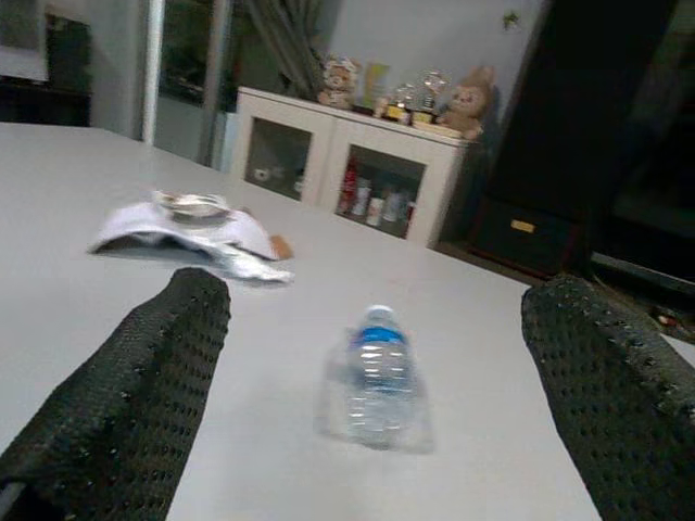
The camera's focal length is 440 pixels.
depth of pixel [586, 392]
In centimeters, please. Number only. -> 7.8
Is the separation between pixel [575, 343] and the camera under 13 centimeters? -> Yes.
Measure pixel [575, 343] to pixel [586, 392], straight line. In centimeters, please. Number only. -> 0.9
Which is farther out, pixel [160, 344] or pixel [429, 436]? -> pixel [429, 436]
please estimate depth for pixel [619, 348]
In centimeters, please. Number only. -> 7.0
